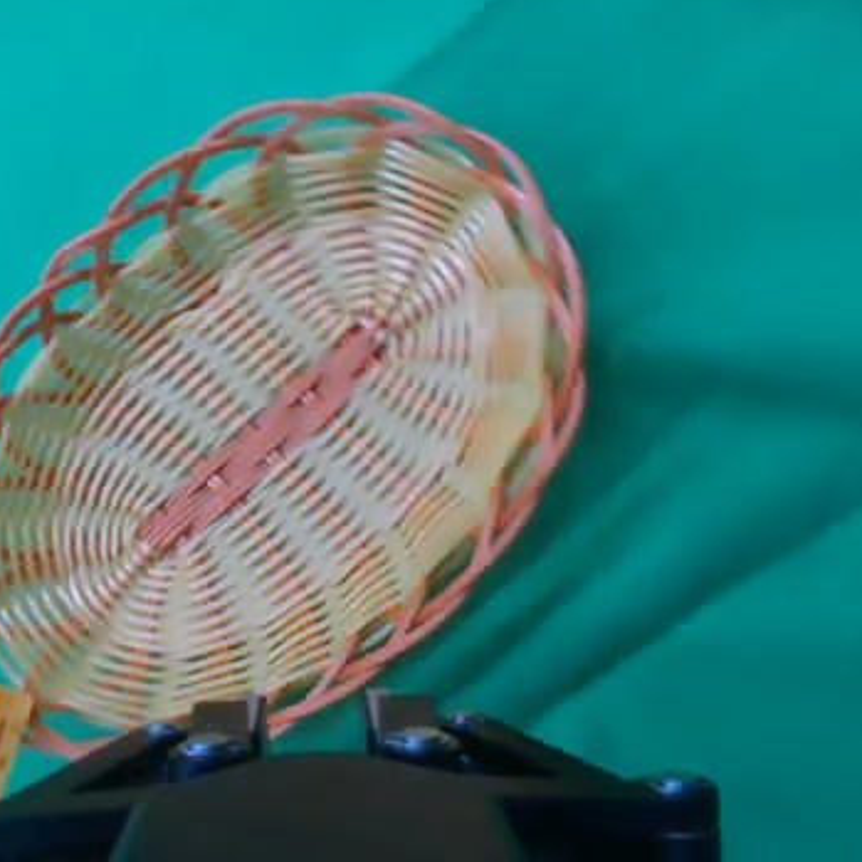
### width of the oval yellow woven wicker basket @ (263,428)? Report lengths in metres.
0.212 m.

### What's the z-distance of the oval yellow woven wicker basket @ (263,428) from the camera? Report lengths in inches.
13.2 in.

